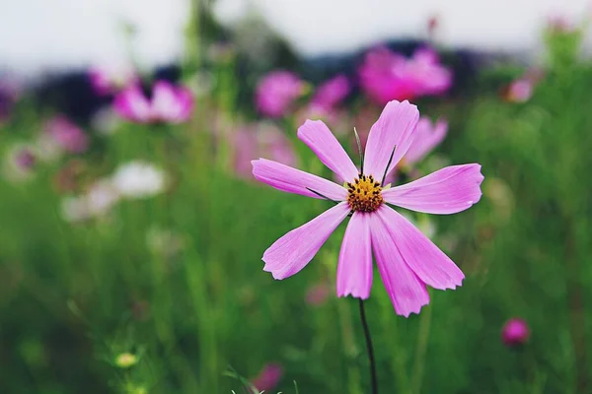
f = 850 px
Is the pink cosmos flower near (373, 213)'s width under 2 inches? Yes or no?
No
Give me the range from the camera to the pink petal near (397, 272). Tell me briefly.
Around 10 inches.
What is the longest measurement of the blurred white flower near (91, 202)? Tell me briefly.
Approximately 2 inches.
